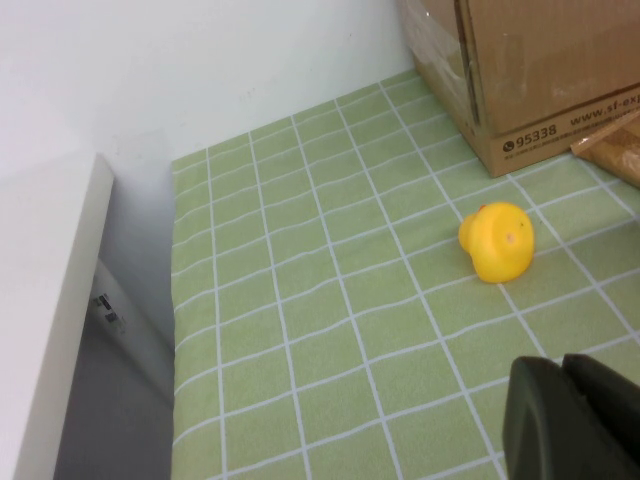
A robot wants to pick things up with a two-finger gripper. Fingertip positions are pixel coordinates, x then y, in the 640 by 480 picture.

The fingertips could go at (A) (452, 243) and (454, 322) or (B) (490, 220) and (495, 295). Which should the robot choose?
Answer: B

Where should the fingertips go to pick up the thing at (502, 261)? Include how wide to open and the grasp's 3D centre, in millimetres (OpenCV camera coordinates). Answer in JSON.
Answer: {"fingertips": [[446, 261], [554, 246]], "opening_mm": 65, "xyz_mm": [115, 4, 380]}

